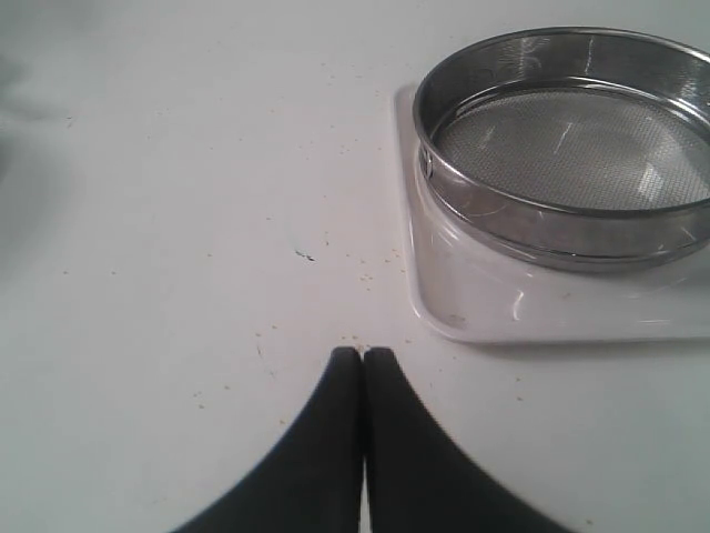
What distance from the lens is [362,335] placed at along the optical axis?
28.3 cm

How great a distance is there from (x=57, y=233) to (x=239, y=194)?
0.12 m

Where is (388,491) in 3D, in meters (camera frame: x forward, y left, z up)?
(0.068, -0.004, -0.031)

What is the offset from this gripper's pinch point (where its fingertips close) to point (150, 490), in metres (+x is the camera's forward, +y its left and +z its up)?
(0.110, 0.086, -0.072)

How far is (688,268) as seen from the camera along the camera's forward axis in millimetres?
303

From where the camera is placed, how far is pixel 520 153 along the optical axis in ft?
1.25

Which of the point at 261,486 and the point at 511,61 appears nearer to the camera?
the point at 261,486

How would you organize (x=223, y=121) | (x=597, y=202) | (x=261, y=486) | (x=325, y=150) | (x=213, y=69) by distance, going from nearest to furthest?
(x=261, y=486) < (x=597, y=202) < (x=325, y=150) < (x=223, y=121) < (x=213, y=69)

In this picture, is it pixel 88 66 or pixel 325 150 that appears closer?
pixel 325 150

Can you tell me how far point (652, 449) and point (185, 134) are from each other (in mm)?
365

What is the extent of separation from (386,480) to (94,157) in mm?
404

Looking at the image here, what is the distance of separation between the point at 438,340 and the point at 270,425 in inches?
3.67

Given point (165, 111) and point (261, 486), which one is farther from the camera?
point (165, 111)

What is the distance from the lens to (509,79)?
1.388ft

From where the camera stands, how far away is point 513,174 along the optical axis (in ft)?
1.20

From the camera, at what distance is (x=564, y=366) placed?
266 millimetres

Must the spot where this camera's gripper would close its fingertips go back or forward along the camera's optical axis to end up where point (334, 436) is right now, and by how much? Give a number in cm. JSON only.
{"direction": "back", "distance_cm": 3.9}

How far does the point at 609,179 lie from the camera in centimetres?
35.9

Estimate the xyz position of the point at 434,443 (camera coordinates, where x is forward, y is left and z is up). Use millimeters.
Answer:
(79, -12, -29)

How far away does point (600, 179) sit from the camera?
0.36 meters

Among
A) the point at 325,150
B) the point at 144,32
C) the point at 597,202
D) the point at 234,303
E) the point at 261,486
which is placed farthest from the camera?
the point at 144,32

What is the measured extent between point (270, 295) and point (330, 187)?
10.1 centimetres

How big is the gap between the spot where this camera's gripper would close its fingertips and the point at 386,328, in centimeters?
16.7

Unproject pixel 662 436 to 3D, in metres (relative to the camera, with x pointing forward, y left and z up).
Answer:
(0.239, -0.134, -0.084)

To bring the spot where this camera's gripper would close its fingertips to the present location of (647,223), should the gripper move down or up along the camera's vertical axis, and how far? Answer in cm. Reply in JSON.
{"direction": "up", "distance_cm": 4.1}

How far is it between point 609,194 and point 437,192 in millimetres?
112

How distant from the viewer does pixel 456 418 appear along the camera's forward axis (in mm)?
248
